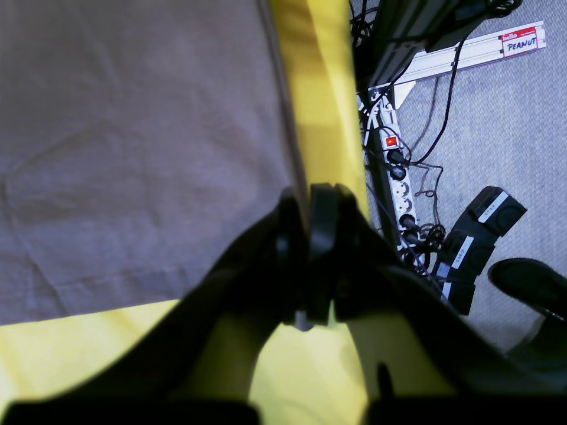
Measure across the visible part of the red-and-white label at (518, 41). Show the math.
Real size ≈ 8.3 cm
Edge pixels: (502, 46), (537, 37)
Apparent size = √((537 - 502)² + (46 - 37)²) = 36 px
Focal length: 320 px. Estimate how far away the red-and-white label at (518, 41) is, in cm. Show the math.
Distance from the camera = focal length · real size / apparent size = 320 · 8.3 / 36 = 73.8 cm
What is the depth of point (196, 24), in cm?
15.2
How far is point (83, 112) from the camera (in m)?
0.16
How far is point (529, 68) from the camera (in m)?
0.80
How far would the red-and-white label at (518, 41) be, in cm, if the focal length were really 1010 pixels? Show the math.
Distance from the camera = focal length · real size / apparent size = 1010 · 8.3 / 36 = 232.9 cm
